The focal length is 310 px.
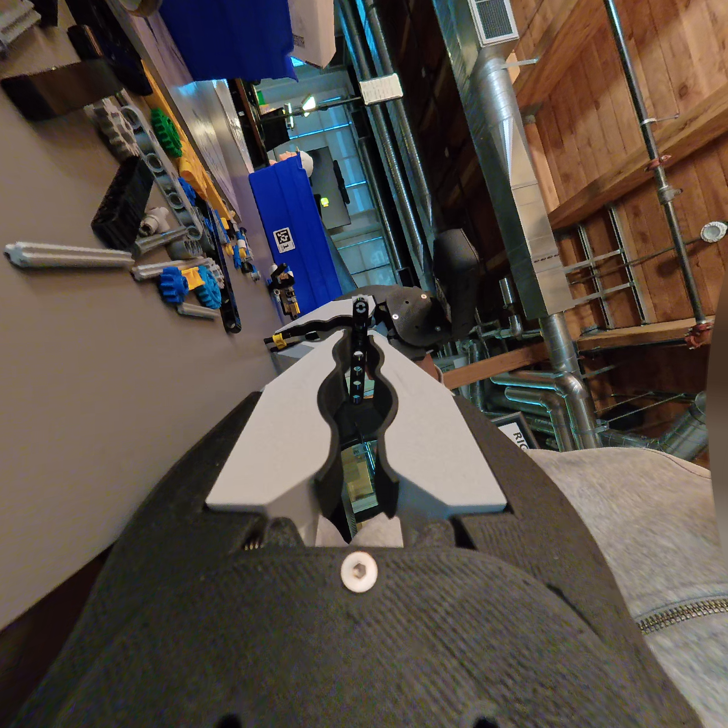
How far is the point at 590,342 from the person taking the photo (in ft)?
9.25

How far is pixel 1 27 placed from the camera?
70 millimetres

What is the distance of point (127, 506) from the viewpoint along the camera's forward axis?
0.07m

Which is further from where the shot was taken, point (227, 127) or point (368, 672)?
point (227, 127)

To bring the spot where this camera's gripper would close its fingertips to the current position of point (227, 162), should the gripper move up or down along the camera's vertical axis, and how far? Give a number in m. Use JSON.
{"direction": "up", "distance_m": 0.228}

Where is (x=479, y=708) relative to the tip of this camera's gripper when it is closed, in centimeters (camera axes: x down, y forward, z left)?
(5.7, -11.5, -1.4)

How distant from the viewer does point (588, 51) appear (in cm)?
251.3

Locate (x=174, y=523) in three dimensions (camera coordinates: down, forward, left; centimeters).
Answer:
(3.2, 6.1, 3.8)

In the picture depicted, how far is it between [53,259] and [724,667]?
301 millimetres

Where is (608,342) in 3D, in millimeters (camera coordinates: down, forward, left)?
(-189, 2641, -2117)

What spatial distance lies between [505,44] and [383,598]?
12.359ft

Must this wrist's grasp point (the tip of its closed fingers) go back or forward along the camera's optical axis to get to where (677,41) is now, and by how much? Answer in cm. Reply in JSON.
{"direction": "forward", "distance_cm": 180.8}

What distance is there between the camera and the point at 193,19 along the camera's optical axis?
0.807 ft

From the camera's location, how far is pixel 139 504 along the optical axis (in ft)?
0.24

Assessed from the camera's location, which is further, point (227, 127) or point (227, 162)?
point (227, 127)

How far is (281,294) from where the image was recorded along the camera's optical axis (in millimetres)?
408

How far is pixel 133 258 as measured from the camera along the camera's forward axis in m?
0.10

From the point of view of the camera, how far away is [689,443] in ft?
6.26

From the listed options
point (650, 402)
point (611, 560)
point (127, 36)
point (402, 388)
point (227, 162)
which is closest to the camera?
point (402, 388)

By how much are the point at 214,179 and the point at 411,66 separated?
6084mm

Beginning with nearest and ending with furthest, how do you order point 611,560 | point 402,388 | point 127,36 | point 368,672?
1. point 368,672
2. point 402,388
3. point 127,36
4. point 611,560

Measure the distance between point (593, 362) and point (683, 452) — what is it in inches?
54.16

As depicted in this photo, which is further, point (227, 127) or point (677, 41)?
point (677, 41)

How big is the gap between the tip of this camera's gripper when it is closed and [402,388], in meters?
0.06

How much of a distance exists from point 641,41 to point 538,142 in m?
1.07

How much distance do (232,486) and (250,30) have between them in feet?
1.23

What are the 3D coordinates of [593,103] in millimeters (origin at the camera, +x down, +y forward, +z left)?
(-2208, 2587, -1942)
